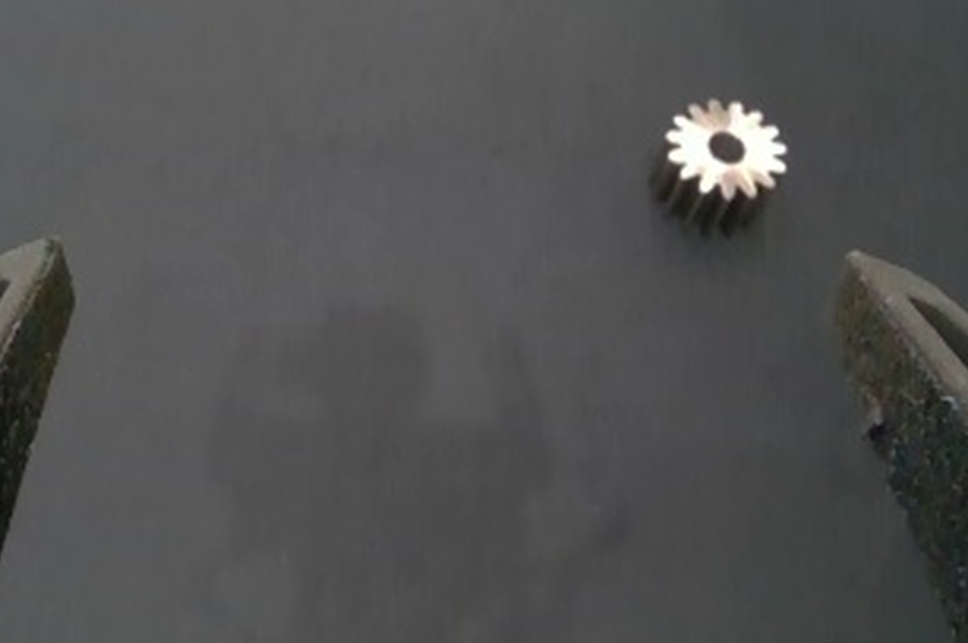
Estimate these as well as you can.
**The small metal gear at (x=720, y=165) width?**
0.044 m

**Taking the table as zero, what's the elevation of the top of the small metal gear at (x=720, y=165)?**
0.034 m

